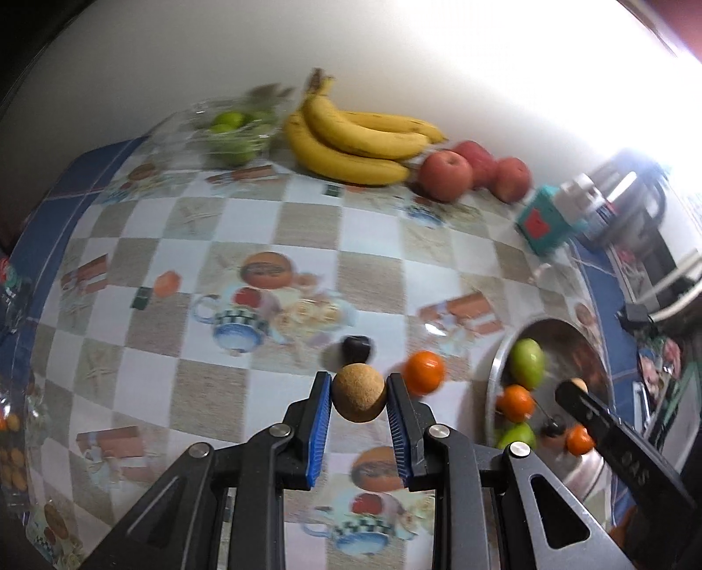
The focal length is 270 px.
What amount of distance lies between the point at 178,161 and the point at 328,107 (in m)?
0.233

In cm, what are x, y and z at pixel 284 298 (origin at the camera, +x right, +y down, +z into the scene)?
(-6.4, -0.9, 23.5)

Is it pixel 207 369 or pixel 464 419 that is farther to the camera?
pixel 464 419

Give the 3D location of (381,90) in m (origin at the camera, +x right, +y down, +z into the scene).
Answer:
(0.040, -0.329, 0.307)

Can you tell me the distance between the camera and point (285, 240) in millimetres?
260

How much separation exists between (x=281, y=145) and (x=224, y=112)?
12.4 cm

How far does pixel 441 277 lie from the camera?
0.276 metres

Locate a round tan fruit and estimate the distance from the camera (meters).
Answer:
[359, 391], 0.103 meters

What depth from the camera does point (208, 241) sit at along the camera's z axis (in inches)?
9.60

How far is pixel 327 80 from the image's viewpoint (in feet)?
0.842

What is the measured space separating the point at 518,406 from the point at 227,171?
0.428 meters

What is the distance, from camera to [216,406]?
0.186 metres

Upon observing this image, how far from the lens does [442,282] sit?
0.274 meters

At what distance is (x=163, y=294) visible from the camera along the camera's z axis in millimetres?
213

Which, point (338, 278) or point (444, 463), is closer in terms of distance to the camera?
point (444, 463)

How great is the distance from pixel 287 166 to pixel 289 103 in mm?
126

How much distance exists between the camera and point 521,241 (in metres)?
0.342
